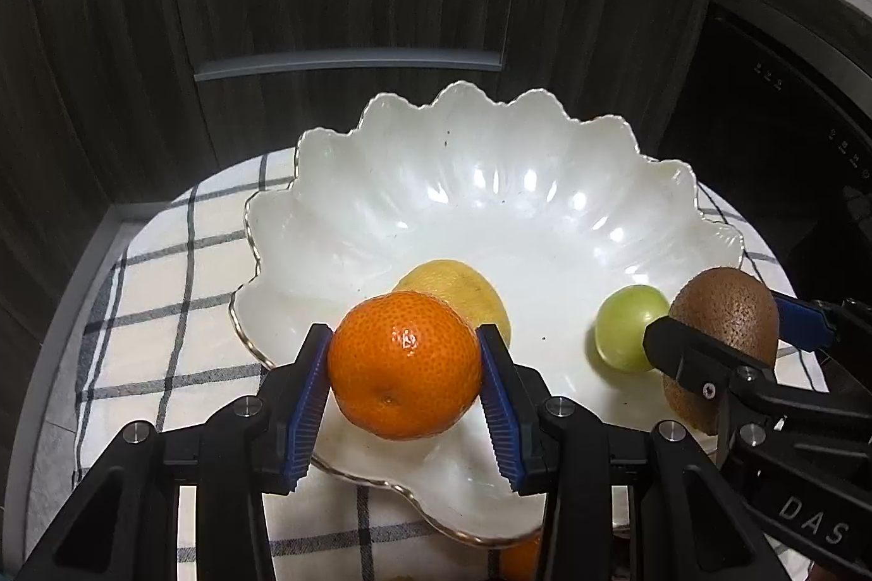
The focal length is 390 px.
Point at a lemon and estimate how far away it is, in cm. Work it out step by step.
Pixel: (447, 280)
Edges: (412, 269), (506, 314)
Span in pixels = sqrt((506 - 412)^2 + (314 - 269)^2) = 104 px
Physical span: about 4.8 cm
Distance from the camera = focal length * physical span / span in pixels = 390 * 4.8 / 104 = 18.0 cm
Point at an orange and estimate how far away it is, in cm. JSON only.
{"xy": [401, 360], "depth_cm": 9.5}
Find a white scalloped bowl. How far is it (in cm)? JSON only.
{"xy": [556, 206], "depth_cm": 27.7}
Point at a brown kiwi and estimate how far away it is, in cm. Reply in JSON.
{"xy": [724, 303], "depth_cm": 9.8}
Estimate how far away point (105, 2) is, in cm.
48.2
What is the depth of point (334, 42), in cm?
62.8
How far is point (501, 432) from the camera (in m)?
0.08
